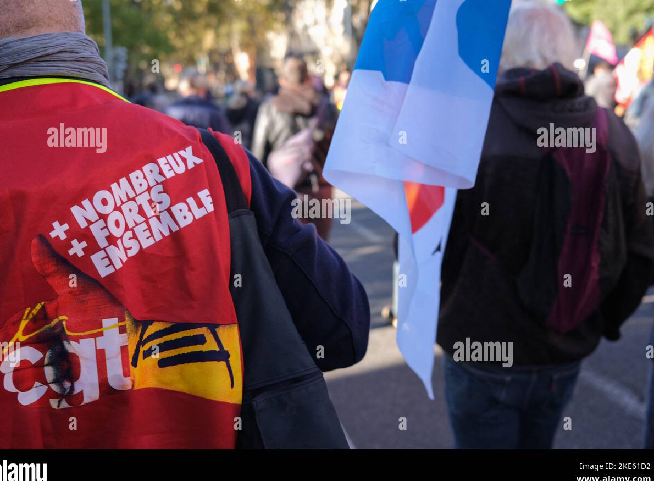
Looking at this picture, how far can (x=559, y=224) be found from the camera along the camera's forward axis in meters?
2.22

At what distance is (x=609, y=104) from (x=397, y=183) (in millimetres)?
9297

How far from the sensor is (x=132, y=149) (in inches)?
52.1

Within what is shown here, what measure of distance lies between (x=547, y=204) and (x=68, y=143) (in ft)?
4.97

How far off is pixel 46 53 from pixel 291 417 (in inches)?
34.4

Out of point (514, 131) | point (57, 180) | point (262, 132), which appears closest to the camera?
point (57, 180)

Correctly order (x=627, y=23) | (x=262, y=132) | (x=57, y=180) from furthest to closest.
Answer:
(x=627, y=23), (x=262, y=132), (x=57, y=180)

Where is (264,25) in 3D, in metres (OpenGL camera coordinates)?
(-4.47, 15.31, -48.94)

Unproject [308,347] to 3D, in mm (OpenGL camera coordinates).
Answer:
(-43, -250, -1615)

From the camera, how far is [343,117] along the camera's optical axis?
1.71 m

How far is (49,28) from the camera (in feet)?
4.56

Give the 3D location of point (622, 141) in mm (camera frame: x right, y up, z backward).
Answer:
(967, 326, -2268)

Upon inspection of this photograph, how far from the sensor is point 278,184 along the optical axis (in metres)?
1.54

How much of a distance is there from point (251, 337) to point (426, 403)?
9.72ft

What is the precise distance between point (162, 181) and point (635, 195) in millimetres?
1658

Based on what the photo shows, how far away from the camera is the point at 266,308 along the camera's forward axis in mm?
1418

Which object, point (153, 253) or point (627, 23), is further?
point (627, 23)

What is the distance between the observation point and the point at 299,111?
5545 mm

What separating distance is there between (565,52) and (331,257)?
1251 millimetres

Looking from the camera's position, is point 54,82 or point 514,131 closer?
point 54,82

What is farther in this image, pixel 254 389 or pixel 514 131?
pixel 514 131

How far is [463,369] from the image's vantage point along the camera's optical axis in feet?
7.91

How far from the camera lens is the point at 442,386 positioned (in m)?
4.46
